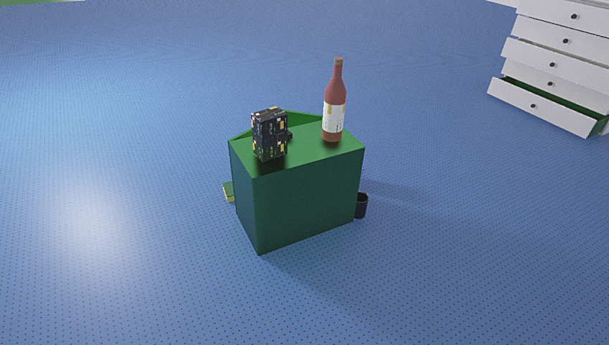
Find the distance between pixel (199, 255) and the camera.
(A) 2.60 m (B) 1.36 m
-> B
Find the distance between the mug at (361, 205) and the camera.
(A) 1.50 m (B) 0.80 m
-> A
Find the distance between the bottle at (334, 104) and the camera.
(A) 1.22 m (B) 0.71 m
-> A
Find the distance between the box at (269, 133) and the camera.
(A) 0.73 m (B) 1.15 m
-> B
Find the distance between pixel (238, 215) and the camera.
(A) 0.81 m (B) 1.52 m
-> B
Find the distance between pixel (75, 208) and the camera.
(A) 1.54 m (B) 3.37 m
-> A
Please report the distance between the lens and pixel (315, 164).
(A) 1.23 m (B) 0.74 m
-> A
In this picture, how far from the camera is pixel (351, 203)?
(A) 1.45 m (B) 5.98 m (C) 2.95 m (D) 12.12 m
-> A
